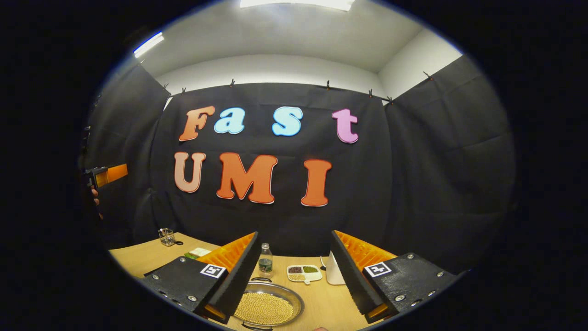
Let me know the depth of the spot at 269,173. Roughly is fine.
0.82 meters.
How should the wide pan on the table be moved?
Keep it level and lift it slowly so that the contents don't spill.
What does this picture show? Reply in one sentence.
A fisheye view shows two gripper fingers over a wooden table with a pan of small yellowish pieces, a bottle and a divided dish, in front of a black curtain with colourful letters.
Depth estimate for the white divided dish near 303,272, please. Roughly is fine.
0.52 meters.
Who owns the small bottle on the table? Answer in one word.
Unknown
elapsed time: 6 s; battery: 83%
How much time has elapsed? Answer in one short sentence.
6 seconds have elapsed.
